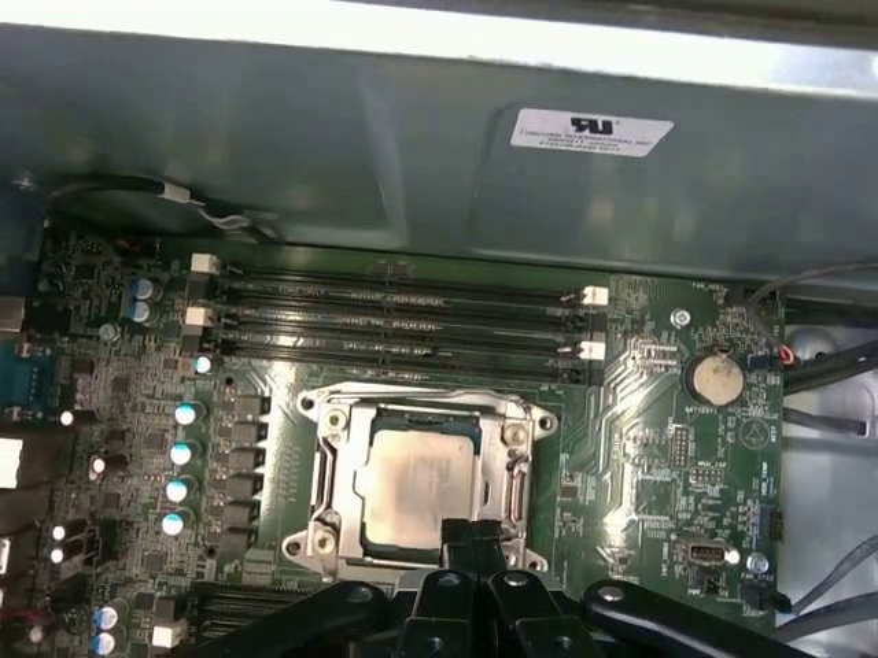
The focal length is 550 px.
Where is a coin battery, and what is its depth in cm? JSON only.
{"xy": [712, 380], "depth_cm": 21.2}
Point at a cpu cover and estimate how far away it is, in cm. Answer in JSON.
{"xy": [517, 458], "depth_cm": 21.0}
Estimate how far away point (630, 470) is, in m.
0.214
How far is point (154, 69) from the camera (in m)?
0.103
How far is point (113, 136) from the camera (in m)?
0.136
